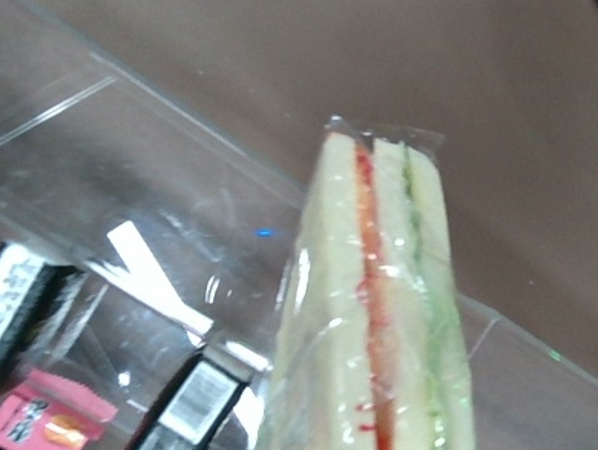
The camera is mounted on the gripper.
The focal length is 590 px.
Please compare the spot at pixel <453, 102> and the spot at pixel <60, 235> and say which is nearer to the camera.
the spot at pixel <60, 235>
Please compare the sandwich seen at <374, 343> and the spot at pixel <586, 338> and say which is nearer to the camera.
the sandwich seen at <374, 343>
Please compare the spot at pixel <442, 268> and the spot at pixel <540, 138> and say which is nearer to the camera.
the spot at pixel <442, 268>
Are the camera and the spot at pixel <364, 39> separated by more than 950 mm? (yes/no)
no
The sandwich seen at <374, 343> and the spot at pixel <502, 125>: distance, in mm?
281 mm
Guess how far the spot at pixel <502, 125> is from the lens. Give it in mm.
402 mm
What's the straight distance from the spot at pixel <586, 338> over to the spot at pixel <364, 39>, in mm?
266 mm
